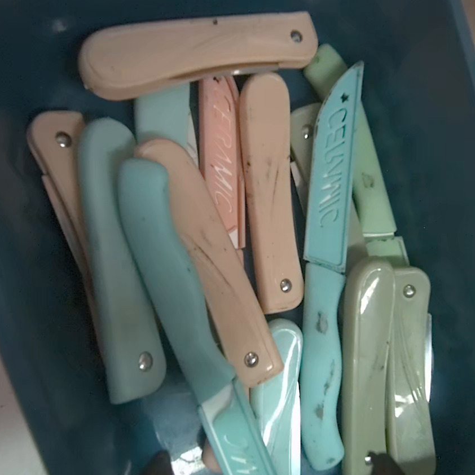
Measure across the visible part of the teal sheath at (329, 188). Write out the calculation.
Real size ≈ 7.7 cm
Endpoints: (323, 265), (340, 78)
Apparent size = √((340 - 323)² + (265 - 78)²) = 188 px
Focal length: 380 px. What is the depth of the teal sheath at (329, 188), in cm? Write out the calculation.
Depth = focal length × real size / apparent size = 380 × 7.7 / 188 = 15.6 cm
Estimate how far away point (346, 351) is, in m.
0.17
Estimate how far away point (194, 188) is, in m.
0.15
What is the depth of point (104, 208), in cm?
14.0
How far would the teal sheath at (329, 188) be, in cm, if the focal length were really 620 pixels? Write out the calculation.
Depth = focal length × real size / apparent size = 620 × 7.7 / 188 = 25.4 cm
